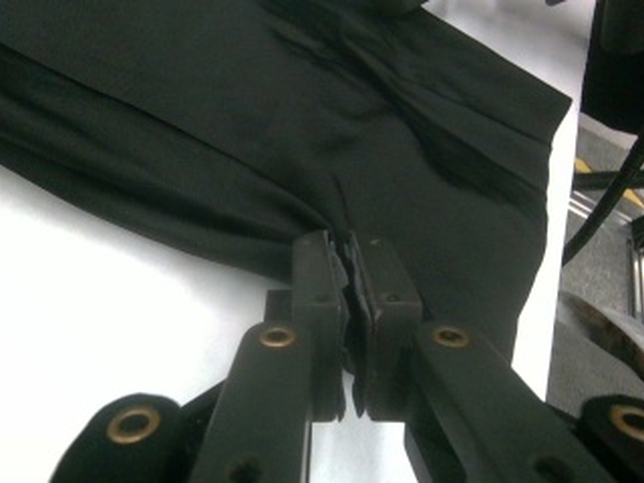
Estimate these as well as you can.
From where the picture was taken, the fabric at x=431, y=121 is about 17.2 cm away.
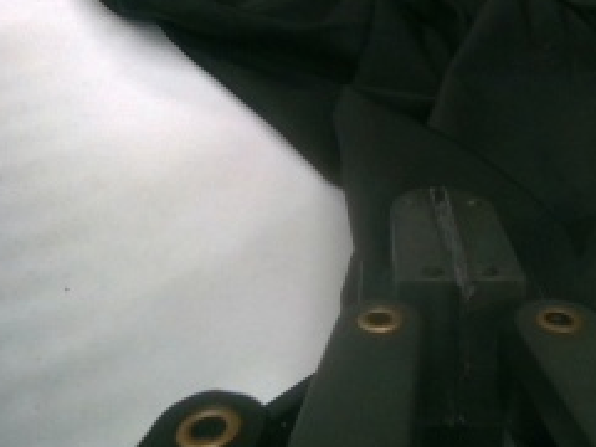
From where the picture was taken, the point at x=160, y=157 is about 20.2 cm away.
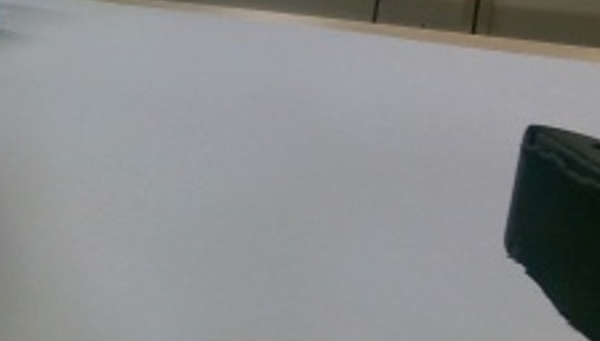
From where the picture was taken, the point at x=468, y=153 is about 32.0 cm away.
